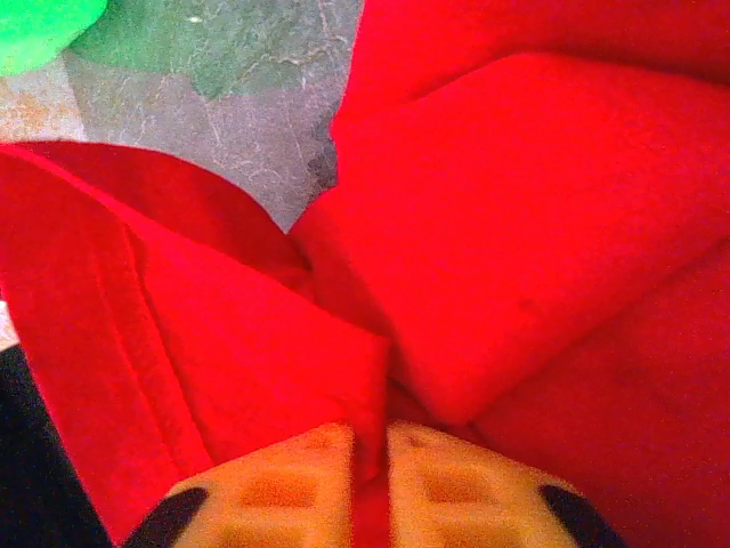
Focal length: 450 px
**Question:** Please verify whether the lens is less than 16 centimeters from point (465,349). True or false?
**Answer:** True.

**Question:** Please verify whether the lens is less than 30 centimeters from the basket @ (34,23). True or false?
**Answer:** True.

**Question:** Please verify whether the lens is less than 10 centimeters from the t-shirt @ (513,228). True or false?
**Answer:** True.

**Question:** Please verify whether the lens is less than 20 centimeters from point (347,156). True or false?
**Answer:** True.

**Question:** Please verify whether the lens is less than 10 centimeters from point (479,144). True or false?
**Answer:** True.

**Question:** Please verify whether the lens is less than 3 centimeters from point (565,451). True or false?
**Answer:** False.

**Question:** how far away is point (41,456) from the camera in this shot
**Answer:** 10.1 centimeters.

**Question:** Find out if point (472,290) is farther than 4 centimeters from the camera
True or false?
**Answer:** True.

